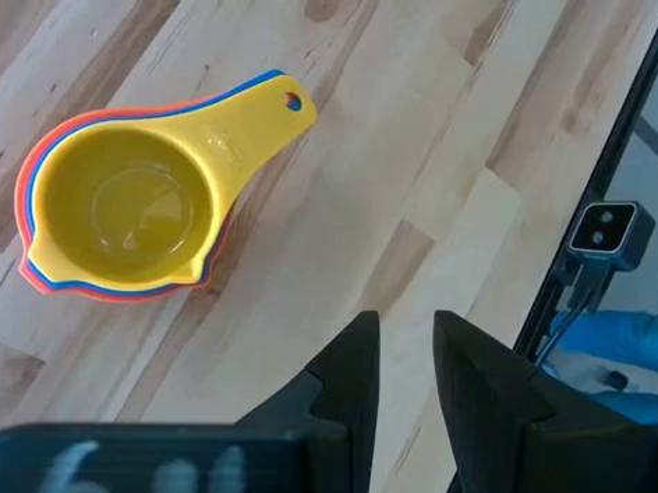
L/R of the yellow cup at (x=135, y=176) w.r.t. gripper - Left.
EE-frame vertical error the yellow cup at (x=135, y=176) - Up: 1.7 cm.
jaw tips to the yellow cup at (x=135, y=176) forward along the approach axis - 11.9 cm.
